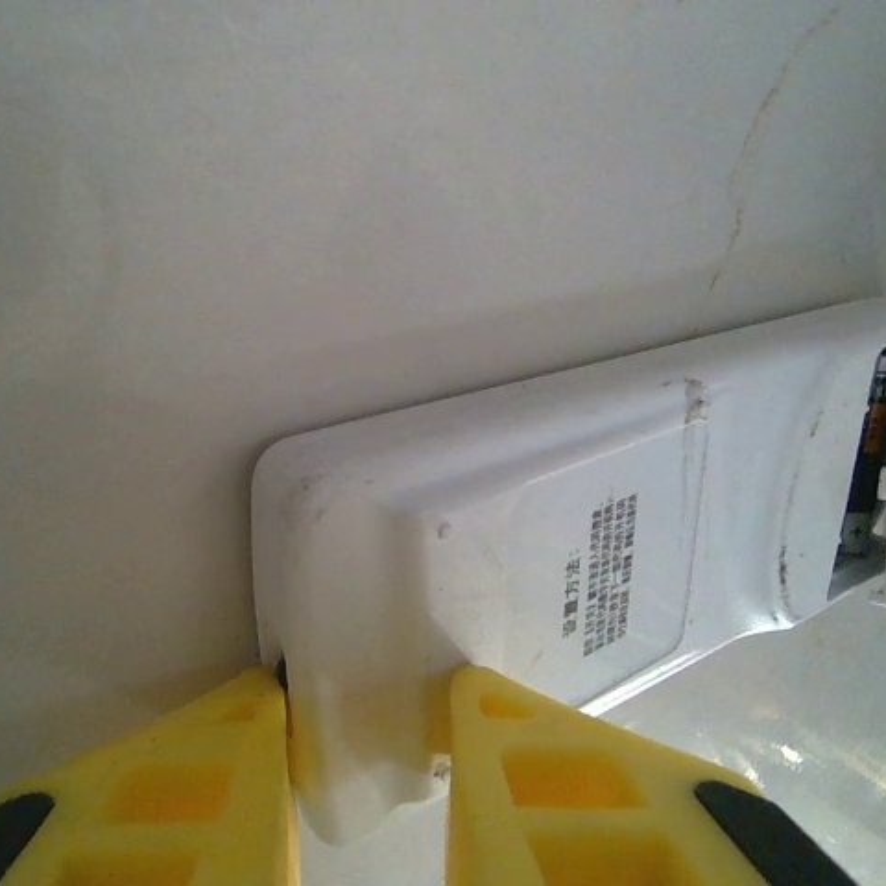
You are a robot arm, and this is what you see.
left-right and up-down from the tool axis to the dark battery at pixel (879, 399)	Right by 9.2cm; up by 2.3cm.
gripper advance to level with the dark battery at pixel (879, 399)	5.2cm.
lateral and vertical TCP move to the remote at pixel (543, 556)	Right by 2.1cm; up by 1.9cm.
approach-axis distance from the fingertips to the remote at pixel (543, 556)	0.7cm.
